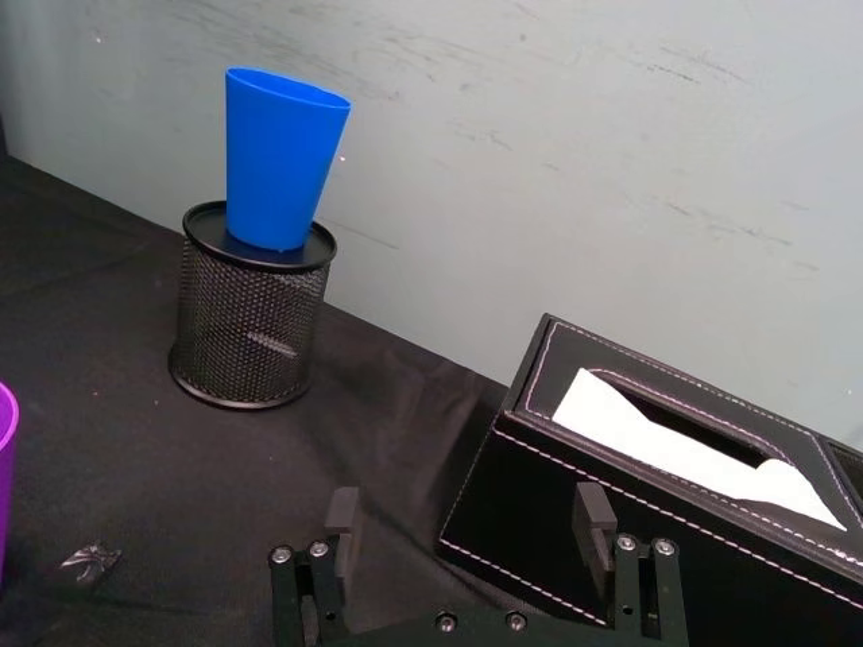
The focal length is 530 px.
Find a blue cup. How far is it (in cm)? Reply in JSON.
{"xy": [286, 121], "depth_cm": 24.8}
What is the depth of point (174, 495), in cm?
25.0
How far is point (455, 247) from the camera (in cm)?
72.2
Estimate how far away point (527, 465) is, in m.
0.227
